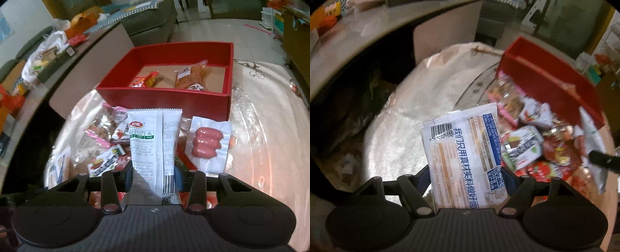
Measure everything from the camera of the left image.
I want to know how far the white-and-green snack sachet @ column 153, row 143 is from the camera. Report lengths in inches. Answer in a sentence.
The scene depth at the white-and-green snack sachet @ column 153, row 143 is 5.1 inches.
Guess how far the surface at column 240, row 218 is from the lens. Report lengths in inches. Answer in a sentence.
From where the picture was taken, the surface at column 240, row 218 is about 1.7 inches away.
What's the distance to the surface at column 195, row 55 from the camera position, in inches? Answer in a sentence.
The surface at column 195, row 55 is at a depth of 12.8 inches.
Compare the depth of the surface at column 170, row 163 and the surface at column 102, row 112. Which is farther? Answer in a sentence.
Comparing the surface at column 102, row 112 and the surface at column 170, row 163, the more distant object is the surface at column 102, row 112.
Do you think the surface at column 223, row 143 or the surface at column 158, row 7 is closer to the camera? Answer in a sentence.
Of the two, the surface at column 223, row 143 and the surface at column 158, row 7, the one nearest the camera is the surface at column 223, row 143.
